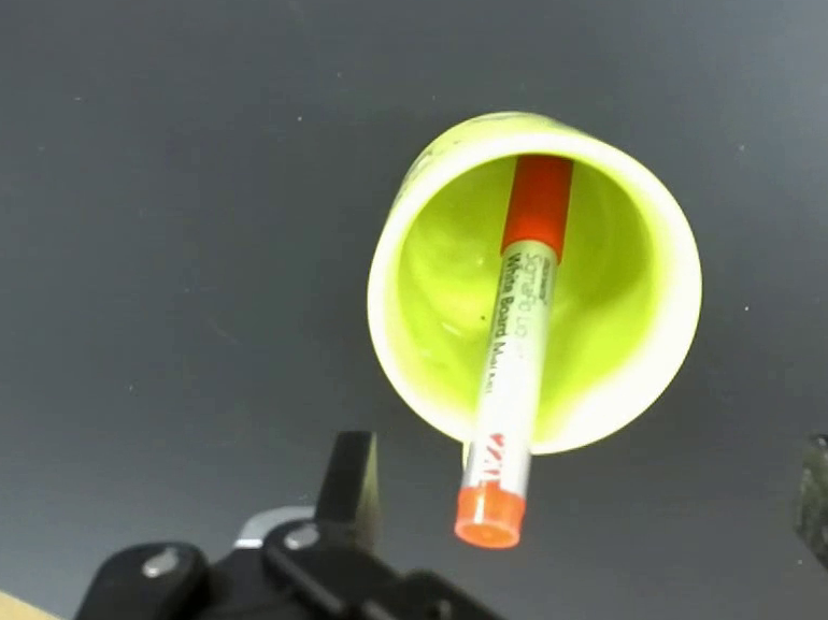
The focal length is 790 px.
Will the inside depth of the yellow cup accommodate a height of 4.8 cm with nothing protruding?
yes
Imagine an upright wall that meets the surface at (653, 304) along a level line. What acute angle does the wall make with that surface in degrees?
3
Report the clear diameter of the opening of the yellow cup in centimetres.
7.7
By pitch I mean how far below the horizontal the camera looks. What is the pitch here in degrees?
72
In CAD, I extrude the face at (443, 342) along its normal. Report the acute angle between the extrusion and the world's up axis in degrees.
89
